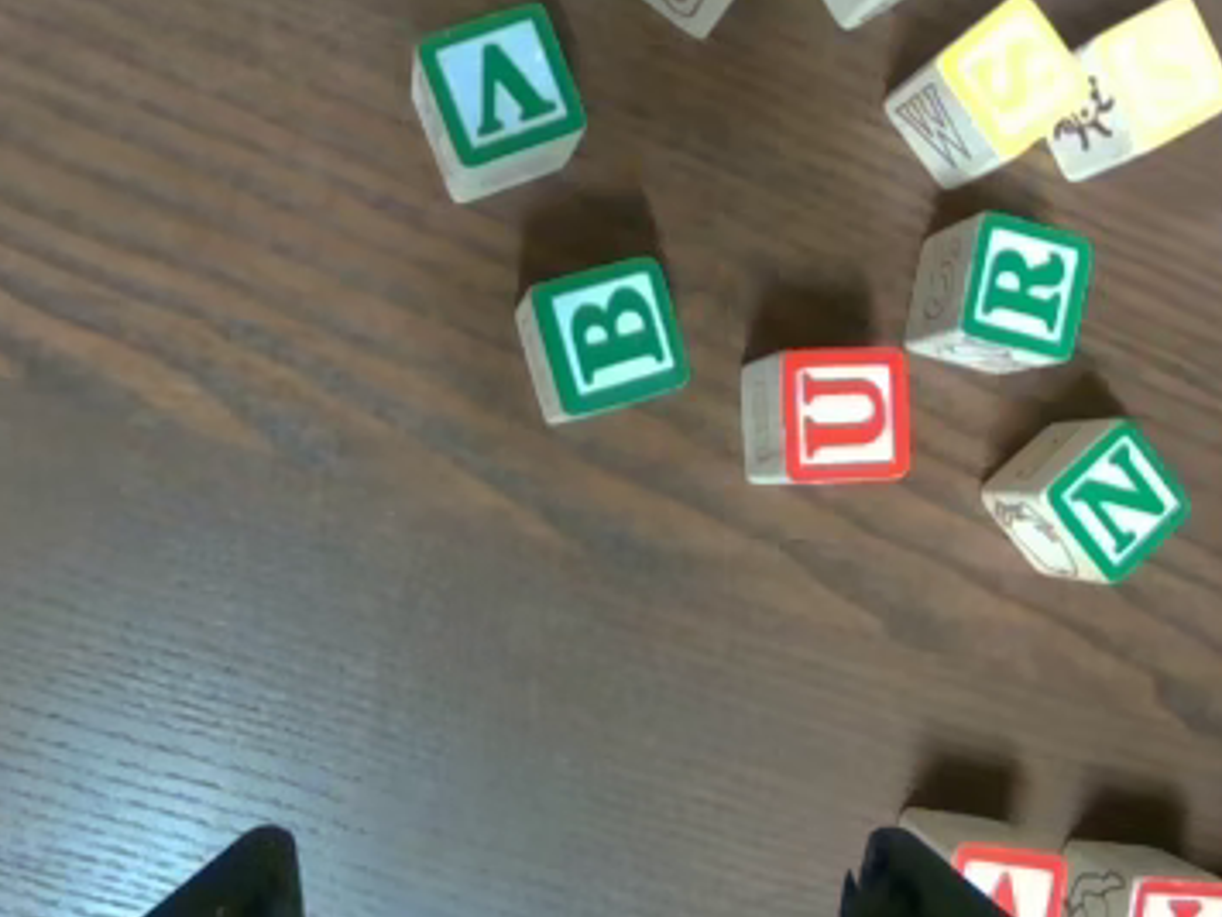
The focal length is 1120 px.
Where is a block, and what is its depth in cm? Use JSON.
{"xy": [1089, 510], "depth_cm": 26.4}
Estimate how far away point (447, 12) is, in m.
0.270
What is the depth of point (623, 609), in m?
0.278
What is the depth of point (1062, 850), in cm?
29.6
